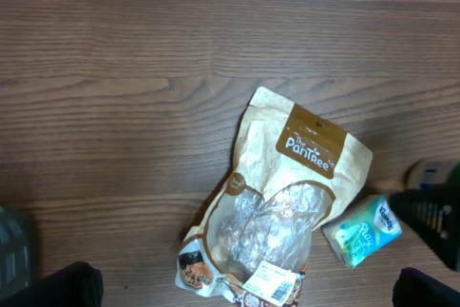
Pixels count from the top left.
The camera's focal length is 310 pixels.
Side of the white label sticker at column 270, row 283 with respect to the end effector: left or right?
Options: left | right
right
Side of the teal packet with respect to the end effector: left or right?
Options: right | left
right
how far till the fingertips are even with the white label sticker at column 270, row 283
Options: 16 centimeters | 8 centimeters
16 centimeters
